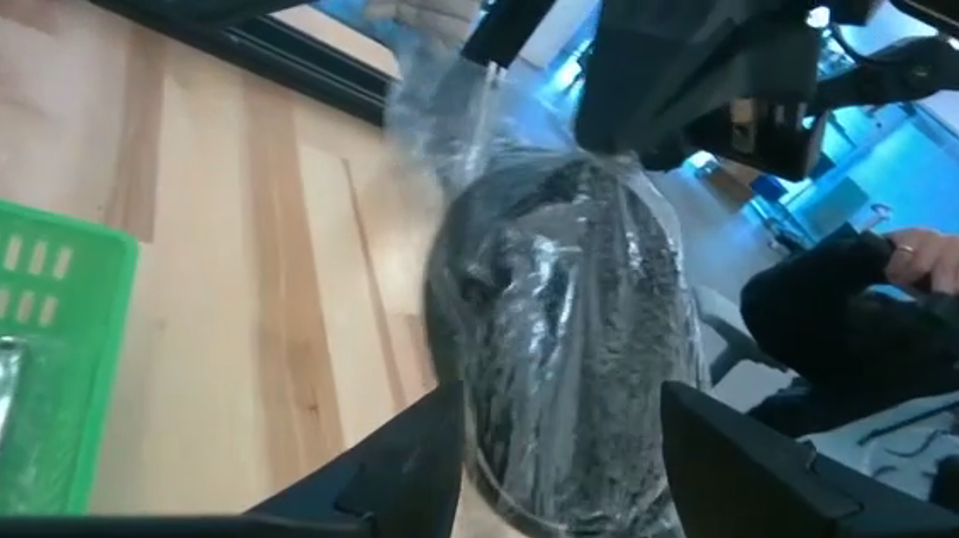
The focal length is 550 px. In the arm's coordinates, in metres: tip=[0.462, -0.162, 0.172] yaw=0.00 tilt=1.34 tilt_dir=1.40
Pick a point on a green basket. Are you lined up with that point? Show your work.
Green basket: at (55, 262)
Spot straight below the gripper: (532, 442)
Error right in the picture ~ -0.136 m
Error up in the picture ~ 0.098 m
Picture right, in the arm's axes = (cos(yaw), sin(yaw)) = (cos(0.00), sin(0.00)) = (1.000, 0.000)
Picture up, in the arm's axes = (-sin(yaw), cos(yaw)) = (0.000, 1.000)
Move = error right * picture right + error up * picture up = -0.136 * (1.000, 0.000) + 0.098 * (0.000, 1.000) = (-0.136, 0.098) m
New position = tip + move = (0.462, -0.162) + (-0.136, 0.098) = (0.326, -0.064) m
Length of the move = sqrt((-0.136)**2 + 0.098**2) = 0.168 m
Lined up (within 0.02 m)? 0.168 >= 0.02, so no
